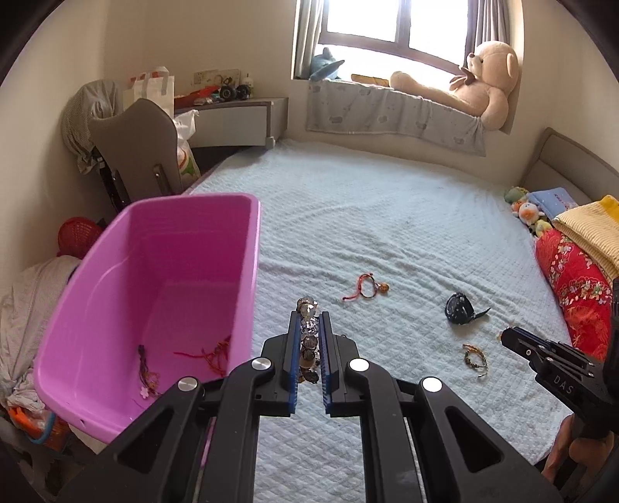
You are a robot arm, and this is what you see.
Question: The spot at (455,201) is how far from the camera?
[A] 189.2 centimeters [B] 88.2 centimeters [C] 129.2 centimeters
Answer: B

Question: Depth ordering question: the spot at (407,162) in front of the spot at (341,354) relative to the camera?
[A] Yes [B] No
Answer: B

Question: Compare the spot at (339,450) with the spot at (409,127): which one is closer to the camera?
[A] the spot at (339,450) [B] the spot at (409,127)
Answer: A

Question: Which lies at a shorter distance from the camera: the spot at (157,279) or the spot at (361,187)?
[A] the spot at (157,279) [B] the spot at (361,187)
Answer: A

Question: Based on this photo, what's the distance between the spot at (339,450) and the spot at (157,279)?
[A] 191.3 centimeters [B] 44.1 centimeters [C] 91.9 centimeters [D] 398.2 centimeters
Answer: B

